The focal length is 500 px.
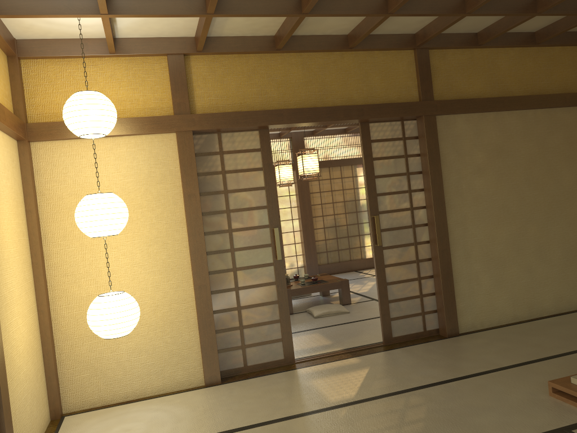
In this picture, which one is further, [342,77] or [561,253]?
[561,253]

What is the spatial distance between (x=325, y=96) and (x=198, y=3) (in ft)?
5.23

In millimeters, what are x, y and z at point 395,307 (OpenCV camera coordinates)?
(1086, 920, 5053)

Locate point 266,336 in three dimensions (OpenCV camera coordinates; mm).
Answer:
(-204, 1129, 4690)

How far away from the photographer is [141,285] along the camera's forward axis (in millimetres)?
4264

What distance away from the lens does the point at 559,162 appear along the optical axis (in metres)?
5.47

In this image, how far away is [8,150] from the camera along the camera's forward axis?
364 cm

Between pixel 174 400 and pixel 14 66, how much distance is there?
116 inches

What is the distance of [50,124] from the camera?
13.2ft

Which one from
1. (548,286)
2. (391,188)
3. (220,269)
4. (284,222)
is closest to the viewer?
(220,269)

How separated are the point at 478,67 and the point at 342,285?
3.39m

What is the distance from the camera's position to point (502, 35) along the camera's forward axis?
5.21 metres

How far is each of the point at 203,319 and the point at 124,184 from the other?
4.43 feet

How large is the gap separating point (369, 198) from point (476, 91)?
1615mm

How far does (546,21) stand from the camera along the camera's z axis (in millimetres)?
5030

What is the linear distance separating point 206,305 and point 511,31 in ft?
13.7

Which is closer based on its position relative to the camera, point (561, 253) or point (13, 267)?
point (13, 267)

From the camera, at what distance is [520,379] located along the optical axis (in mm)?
3703

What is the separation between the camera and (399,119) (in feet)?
16.6

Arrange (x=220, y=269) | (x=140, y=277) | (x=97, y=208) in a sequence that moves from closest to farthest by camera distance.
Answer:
(x=97, y=208) < (x=140, y=277) < (x=220, y=269)

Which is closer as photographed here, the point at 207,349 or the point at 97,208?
the point at 97,208

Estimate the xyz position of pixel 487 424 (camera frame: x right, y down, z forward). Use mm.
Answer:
(1219, 1275, 3068)

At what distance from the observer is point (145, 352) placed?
4.27 meters
